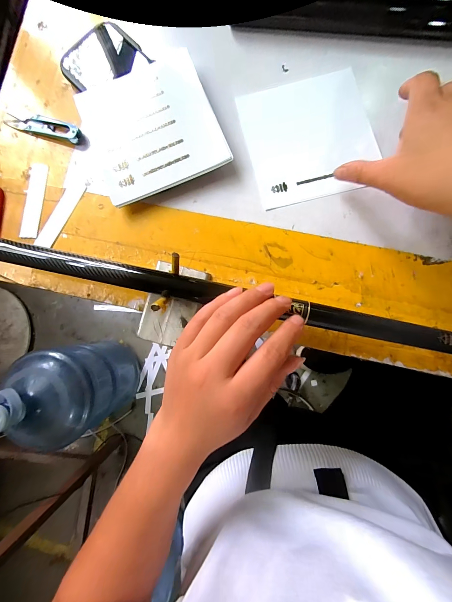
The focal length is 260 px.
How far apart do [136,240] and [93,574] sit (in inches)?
11.97

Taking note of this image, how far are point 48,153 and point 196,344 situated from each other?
28.9 centimetres

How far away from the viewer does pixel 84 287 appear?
0.274 m

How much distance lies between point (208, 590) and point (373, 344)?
0.240 metres

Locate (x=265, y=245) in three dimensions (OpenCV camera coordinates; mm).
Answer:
(41, -58, 267)

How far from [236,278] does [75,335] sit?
3.170ft

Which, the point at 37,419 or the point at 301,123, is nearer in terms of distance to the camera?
the point at 301,123

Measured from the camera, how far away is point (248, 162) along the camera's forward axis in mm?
272

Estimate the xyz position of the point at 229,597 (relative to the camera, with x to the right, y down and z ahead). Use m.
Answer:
(0.003, 0.219, 0.190)

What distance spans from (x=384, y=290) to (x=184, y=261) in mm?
202

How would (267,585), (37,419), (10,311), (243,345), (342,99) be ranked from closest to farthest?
1. (243,345)
2. (267,585)
3. (342,99)
4. (37,419)
5. (10,311)

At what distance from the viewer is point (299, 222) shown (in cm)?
26.7

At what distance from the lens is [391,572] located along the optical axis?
19.1cm

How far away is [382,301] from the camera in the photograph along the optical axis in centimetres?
25.2

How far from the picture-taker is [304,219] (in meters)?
0.267

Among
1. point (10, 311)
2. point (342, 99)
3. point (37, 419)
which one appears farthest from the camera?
point (10, 311)

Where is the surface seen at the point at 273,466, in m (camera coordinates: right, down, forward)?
(0.061, 0.215, 0.334)

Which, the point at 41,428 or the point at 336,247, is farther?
the point at 41,428

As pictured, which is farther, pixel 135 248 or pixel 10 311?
pixel 10 311

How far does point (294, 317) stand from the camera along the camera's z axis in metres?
0.202

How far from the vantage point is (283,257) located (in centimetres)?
26.4

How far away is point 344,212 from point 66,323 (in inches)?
42.50

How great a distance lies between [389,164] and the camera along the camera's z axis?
0.669 ft
